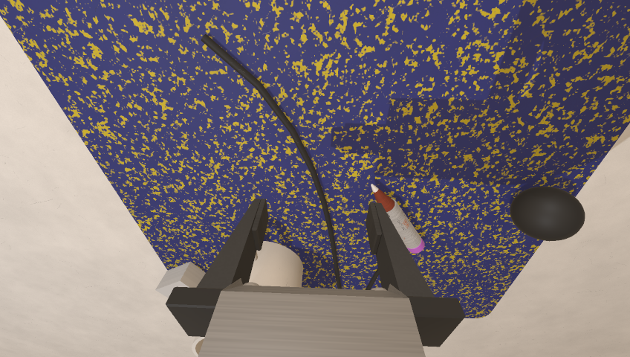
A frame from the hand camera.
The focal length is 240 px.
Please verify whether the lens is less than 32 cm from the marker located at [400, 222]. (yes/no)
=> yes
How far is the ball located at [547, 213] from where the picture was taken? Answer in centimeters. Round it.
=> Looks like 17 cm.
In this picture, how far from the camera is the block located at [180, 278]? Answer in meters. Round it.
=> Approximately 0.26 m.
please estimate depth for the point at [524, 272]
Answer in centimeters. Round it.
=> The depth is 27 cm.
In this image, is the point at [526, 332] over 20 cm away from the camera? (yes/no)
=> yes
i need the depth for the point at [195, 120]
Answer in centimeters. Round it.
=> Somewhere near 18 cm.
